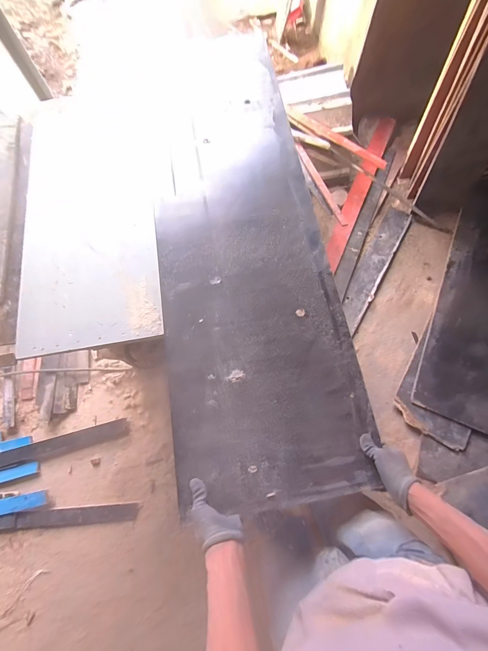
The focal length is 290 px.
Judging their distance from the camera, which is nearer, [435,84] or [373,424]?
[373,424]

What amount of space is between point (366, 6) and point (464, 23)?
488mm

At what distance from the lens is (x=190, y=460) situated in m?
0.62

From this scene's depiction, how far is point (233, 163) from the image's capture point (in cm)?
85.5

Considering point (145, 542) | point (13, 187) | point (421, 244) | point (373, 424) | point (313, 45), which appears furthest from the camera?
point (313, 45)

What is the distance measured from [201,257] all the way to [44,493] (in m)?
1.46

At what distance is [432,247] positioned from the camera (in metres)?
1.66

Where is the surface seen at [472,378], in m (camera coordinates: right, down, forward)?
(1.142, 0.266, 1.444)

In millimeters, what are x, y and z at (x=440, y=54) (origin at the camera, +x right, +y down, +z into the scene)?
(951, -1312, 1398)

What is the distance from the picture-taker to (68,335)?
70.8cm

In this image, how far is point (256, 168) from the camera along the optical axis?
2.804 ft

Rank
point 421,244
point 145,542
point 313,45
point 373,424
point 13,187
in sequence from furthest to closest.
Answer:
point 313,45 → point 421,244 → point 145,542 → point 13,187 → point 373,424

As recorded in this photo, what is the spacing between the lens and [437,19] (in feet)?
4.32

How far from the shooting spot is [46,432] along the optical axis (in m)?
1.50

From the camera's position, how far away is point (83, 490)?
139.8 cm

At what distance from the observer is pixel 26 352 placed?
0.69 m

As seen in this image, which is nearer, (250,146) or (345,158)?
(250,146)

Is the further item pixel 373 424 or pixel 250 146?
pixel 250 146

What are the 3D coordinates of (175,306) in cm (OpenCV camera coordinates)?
(-17.0, -4.6, 71.9)

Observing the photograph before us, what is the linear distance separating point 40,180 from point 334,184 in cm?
156.9

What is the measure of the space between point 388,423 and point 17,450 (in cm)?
184.1

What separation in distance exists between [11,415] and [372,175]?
2.40m

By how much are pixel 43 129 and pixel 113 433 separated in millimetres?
1278
